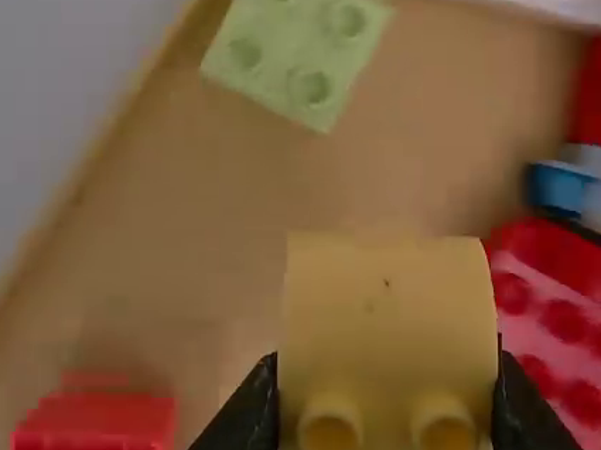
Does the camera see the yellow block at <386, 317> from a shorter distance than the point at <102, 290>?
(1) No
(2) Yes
2
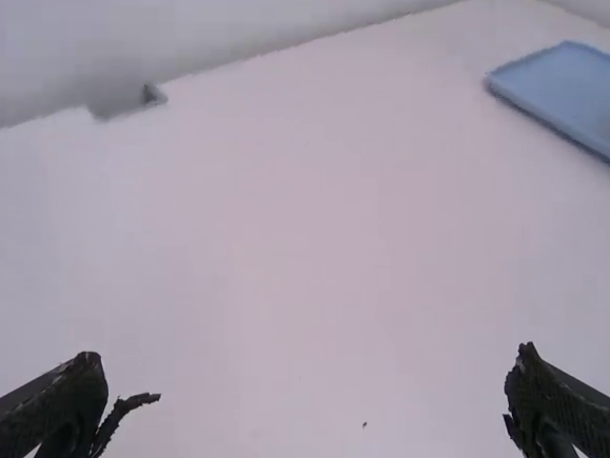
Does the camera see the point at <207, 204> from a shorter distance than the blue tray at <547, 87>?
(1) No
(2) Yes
2
